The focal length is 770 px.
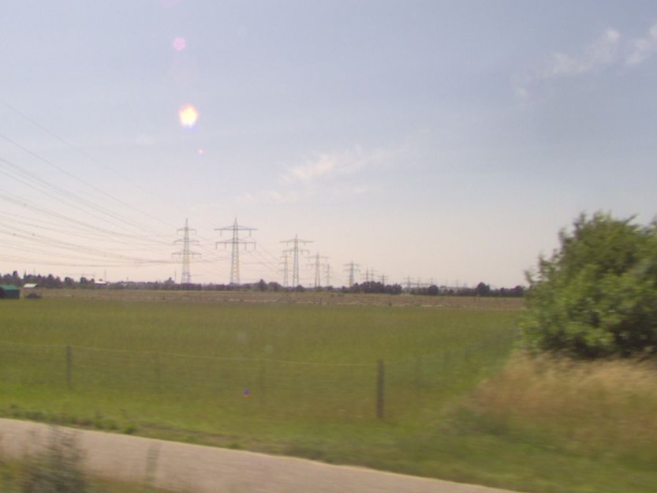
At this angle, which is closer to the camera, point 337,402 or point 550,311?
point 337,402

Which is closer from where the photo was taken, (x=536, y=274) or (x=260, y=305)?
(x=536, y=274)

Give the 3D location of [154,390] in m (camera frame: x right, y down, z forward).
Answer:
(-4.09, 3.22, 17.64)

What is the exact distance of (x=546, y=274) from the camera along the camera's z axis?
87.4 ft

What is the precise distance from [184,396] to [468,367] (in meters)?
8.85

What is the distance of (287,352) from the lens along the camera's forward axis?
92.1 feet

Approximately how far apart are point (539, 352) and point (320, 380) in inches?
246

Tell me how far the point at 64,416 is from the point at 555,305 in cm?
1365

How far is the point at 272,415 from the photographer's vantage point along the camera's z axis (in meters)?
15.4

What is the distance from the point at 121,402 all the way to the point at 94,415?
1733 mm

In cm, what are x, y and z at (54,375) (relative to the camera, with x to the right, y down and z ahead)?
(-718, 324, 1937)

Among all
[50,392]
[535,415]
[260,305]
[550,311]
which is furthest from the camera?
[260,305]

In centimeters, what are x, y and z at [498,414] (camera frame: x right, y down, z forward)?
(290, 283, 1406)

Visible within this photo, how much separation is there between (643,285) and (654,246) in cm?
309

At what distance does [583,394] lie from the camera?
55.2 ft

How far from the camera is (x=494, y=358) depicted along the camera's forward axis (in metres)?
24.1

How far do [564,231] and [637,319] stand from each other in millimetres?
5879

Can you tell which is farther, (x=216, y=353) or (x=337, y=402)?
(x=216, y=353)

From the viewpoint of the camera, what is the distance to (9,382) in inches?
713

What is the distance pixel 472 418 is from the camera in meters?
14.3

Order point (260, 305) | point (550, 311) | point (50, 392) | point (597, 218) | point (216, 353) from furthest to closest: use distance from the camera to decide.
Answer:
point (260, 305) → point (597, 218) → point (216, 353) → point (550, 311) → point (50, 392)

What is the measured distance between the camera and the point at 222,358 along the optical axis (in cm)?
2515

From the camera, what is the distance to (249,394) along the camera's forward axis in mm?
18092
